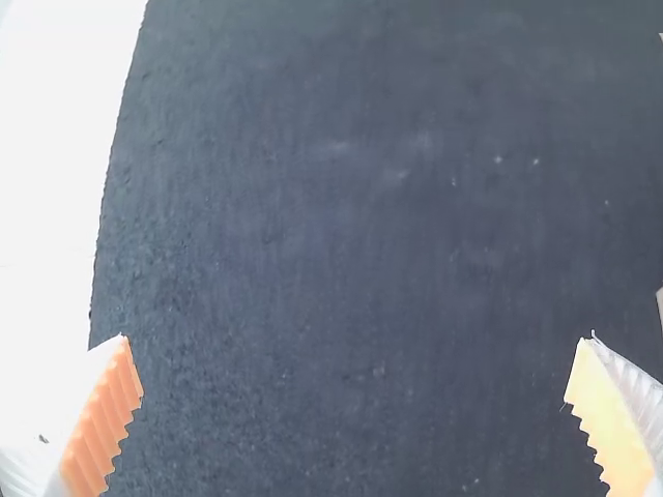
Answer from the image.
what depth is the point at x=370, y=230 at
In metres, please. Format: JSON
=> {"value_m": 0.357}
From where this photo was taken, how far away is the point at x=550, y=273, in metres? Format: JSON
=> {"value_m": 0.334}
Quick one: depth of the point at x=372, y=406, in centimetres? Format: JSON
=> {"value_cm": 31.8}
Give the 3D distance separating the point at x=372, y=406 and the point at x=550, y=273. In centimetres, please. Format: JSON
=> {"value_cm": 13.4}
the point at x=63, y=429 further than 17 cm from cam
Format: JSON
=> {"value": false}
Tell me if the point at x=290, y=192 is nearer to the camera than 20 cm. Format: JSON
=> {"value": false}
